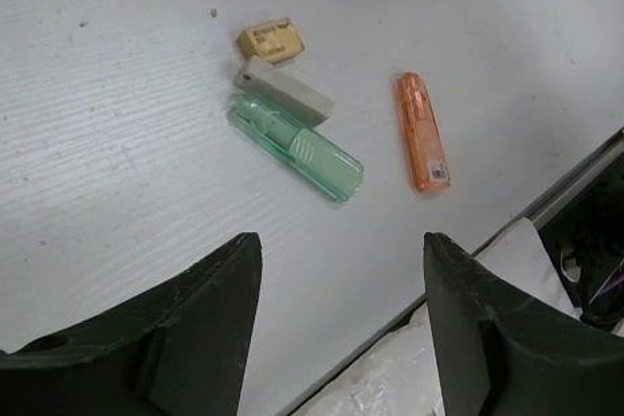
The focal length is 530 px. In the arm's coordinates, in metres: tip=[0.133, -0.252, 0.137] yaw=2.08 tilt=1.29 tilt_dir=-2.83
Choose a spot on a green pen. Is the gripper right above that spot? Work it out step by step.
Green pen: at (295, 148)
Where the gripper would land: (193, 296)
Gap right in the picture ≈ 0.045 m
Gap up in the picture ≈ 0.084 m
Picture right, in the arm's axes = (cos(yaw), sin(yaw)) = (cos(2.08), sin(2.08)) = (-0.487, 0.873)
Picture up, in the arm's axes = (-sin(yaw), cos(yaw)) = (-0.873, -0.487)
Move = gap right × picture right + gap up × picture up = 0.045 × (-0.487, 0.873) + 0.084 × (-0.873, -0.487) = (-0.095, -0.002) m
Goal = tip + move = (0.133, -0.252) + (-0.095, -0.002) = (0.038, -0.254) m
Distance to move = √((-0.095)² + (-0.002)²) = 0.095 m
Lined up (within 0.02 m)? 0.095 ≥ 0.02, so no
